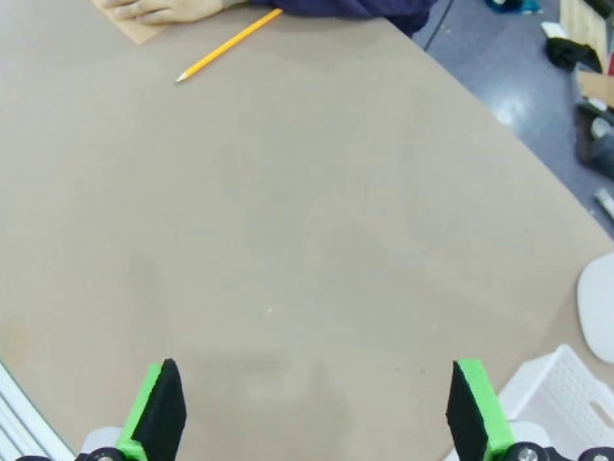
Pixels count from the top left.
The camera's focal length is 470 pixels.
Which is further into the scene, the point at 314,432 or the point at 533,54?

point at 533,54

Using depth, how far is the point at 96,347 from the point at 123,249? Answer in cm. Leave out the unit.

10

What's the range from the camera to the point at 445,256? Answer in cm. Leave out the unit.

49

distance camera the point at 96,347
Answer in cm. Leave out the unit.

41

